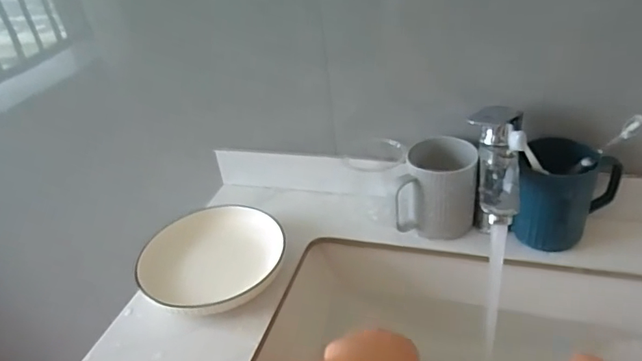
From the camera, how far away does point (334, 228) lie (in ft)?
2.13

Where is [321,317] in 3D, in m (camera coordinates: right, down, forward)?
(0.000, 0.177, 0.630)

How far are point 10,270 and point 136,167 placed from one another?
78.2 centimetres

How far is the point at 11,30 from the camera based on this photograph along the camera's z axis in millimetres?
2064

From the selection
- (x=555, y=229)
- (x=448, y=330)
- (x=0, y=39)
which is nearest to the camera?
(x=555, y=229)

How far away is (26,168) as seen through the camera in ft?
6.25

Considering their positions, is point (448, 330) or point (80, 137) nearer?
point (448, 330)

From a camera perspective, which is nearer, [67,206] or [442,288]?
[442,288]

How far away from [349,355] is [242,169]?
41.5 centimetres

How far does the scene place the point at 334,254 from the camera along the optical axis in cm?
64.1

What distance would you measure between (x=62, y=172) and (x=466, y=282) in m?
1.92

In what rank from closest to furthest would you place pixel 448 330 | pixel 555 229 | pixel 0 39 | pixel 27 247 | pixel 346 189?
pixel 555 229 < pixel 448 330 < pixel 346 189 < pixel 27 247 < pixel 0 39

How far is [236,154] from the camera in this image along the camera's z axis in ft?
2.42

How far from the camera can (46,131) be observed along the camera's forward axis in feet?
6.58

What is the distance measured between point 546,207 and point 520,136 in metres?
0.10

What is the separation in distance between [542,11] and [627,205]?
9.70 inches

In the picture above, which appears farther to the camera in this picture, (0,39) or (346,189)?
(0,39)

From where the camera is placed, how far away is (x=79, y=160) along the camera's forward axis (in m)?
2.15

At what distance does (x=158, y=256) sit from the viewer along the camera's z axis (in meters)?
0.59

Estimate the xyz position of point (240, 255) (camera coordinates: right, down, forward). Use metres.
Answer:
(-0.098, 0.091, 0.592)

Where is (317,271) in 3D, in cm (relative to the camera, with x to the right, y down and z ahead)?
(-0.5, 11.8, 63.6)

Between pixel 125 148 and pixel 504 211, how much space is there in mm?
2253

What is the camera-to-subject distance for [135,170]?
2.42 m
